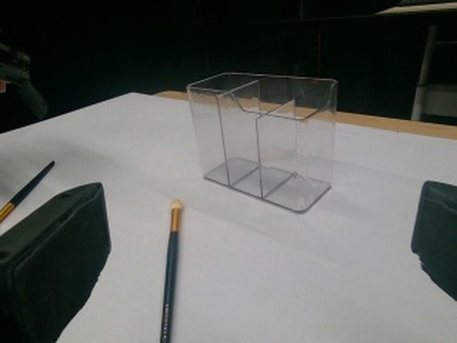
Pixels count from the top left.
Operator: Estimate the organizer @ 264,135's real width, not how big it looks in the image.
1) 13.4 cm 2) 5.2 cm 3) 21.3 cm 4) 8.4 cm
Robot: 1)
